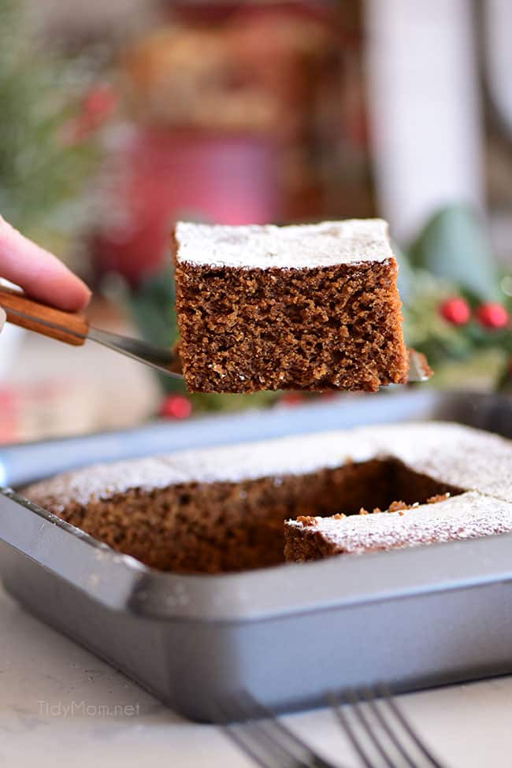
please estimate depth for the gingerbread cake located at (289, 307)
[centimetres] about 46.0 cm
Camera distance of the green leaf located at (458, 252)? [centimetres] about 71.3 cm
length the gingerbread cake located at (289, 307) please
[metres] about 0.066 m
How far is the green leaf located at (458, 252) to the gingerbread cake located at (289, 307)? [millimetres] about 269 mm
